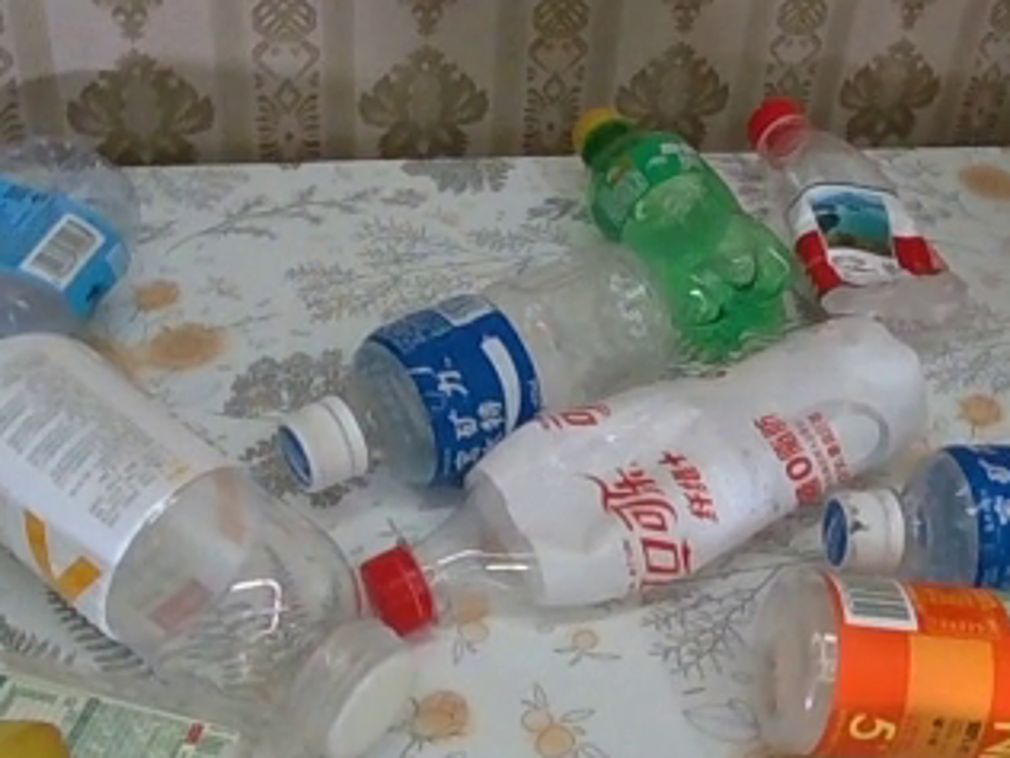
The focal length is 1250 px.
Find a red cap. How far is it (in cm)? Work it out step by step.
Pixel: (394, 583)
Endpoints: (380, 554), (418, 631)
Size in pixels = sqrt((418 - 380)^2 + (631 - 554)^2) = 86 px
Physical size ≈ 2.9 cm
Depth = focal length * physical size / size in pixels = 1250 * 2.9 / 86 = 42.2 cm
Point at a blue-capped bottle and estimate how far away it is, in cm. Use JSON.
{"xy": [17, 247], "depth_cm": 49.2}
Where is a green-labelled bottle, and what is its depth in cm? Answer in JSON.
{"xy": [720, 267], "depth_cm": 55.1}
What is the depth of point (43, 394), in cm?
40.1
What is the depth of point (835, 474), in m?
0.484
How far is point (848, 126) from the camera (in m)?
0.769
